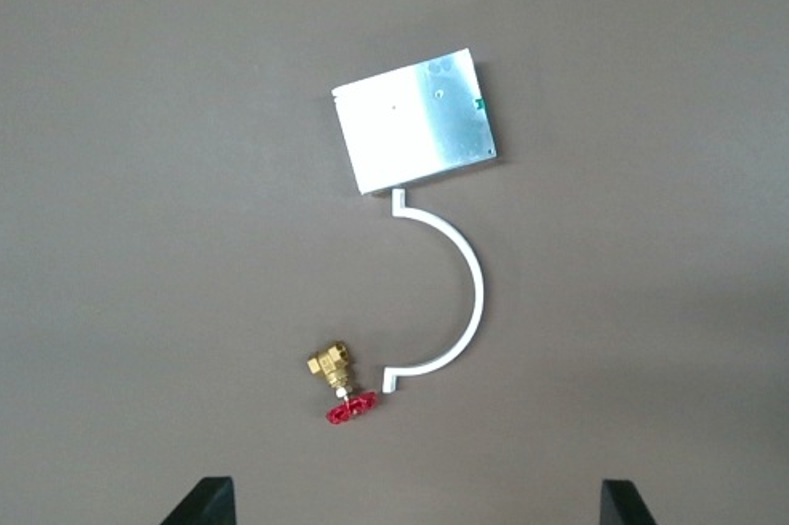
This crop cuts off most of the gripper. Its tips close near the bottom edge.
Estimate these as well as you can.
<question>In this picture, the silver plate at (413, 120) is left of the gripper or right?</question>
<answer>left</answer>
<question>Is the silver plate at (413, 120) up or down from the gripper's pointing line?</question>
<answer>up</answer>
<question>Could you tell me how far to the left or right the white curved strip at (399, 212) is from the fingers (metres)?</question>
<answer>left: 0.044 metres</answer>
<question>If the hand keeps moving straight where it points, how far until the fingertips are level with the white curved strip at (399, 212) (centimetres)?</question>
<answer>around 43.2 centimetres</answer>
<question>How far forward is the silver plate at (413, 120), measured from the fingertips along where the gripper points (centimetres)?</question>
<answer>around 41.3 centimetres</answer>
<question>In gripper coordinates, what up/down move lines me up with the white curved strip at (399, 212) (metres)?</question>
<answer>up: 0.088 metres</answer>
